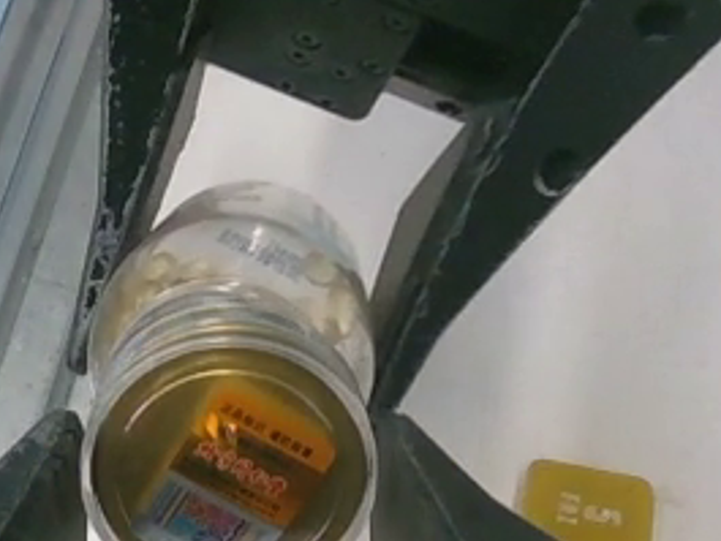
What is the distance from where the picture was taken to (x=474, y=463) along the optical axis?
375 mm

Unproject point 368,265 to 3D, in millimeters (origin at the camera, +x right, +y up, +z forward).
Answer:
(2, 2, 403)

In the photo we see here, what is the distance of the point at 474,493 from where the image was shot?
0.115 m

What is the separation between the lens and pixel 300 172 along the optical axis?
420 millimetres

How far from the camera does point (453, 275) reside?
0.645 ft

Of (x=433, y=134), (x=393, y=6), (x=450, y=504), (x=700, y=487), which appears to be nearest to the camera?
(x=450, y=504)

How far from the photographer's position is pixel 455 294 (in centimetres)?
19.8

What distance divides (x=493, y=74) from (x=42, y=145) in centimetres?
25.7

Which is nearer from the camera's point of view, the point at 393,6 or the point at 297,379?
the point at 297,379

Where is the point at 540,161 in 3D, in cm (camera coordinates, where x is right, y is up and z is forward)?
(3.0, 1.8, 18.6)

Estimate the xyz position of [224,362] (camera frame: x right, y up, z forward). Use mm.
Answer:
(-17, -12, 133)

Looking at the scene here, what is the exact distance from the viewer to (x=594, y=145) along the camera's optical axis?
18.4 cm

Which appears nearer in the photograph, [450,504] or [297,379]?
[450,504]

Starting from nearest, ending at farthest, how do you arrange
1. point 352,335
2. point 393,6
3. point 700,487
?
point 352,335 < point 393,6 < point 700,487

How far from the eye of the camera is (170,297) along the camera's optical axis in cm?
15.0

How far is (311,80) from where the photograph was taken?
233 mm

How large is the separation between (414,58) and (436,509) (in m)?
0.133

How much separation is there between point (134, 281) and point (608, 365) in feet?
0.866

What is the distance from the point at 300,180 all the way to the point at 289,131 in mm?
23

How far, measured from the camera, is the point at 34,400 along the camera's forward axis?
1.246 feet

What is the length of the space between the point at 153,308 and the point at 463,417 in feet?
0.810

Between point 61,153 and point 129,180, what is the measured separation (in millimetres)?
247

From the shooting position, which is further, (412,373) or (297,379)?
(412,373)
